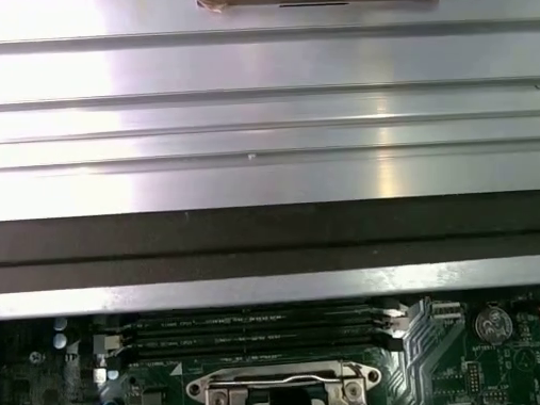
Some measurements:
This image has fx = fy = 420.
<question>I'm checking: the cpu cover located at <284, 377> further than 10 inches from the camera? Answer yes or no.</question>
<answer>No</answer>
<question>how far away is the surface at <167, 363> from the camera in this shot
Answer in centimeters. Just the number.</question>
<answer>21.6</answer>
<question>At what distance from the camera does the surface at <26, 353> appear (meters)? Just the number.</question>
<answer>0.213</answer>
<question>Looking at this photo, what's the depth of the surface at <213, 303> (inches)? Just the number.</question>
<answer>3.1</answer>
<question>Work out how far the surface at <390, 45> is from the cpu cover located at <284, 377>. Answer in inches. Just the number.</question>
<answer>8.4</answer>
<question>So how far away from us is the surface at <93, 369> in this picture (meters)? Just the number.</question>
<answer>0.213</answer>
